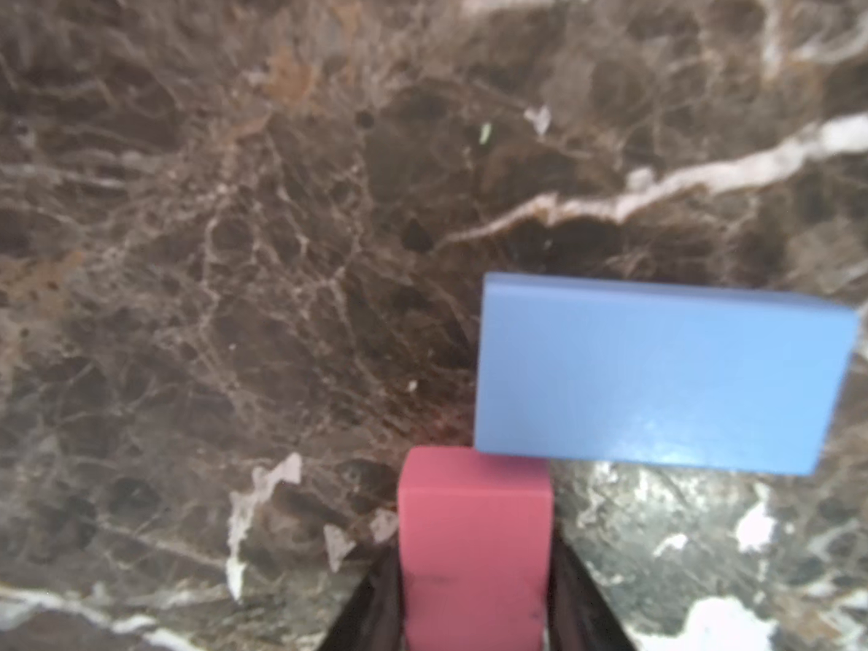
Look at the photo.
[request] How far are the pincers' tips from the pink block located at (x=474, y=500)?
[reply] 3.0 cm in a straight line.
